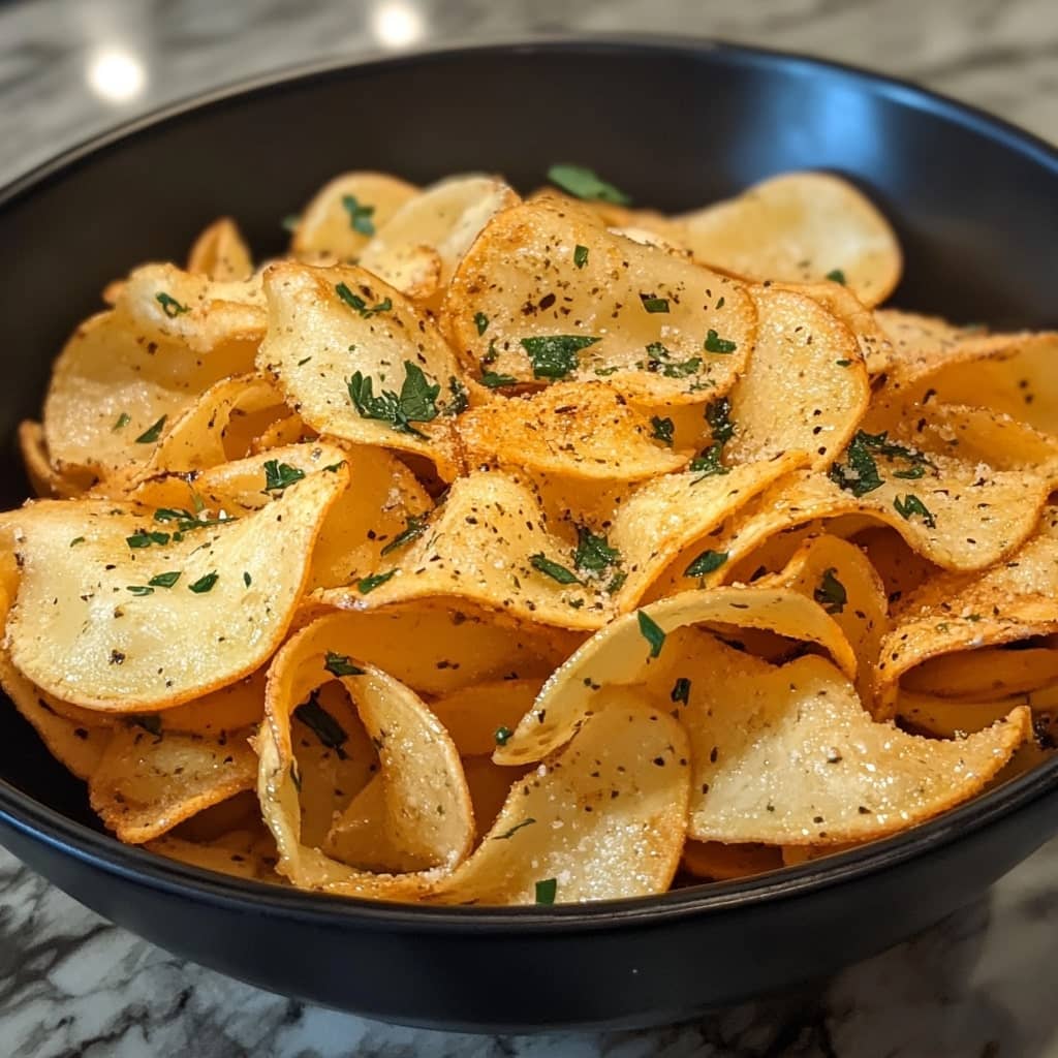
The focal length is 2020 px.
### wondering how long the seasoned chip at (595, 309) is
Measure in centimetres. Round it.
close to 5 cm

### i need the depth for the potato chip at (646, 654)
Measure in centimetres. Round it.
Somewhere near 30 cm.

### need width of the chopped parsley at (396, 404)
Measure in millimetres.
About 12 mm, judging by the image.

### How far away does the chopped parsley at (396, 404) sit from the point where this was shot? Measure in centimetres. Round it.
Somewhere near 34 cm.

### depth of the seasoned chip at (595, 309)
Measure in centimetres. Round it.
36 cm or so.

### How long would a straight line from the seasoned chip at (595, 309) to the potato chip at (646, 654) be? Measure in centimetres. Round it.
Around 8 cm.

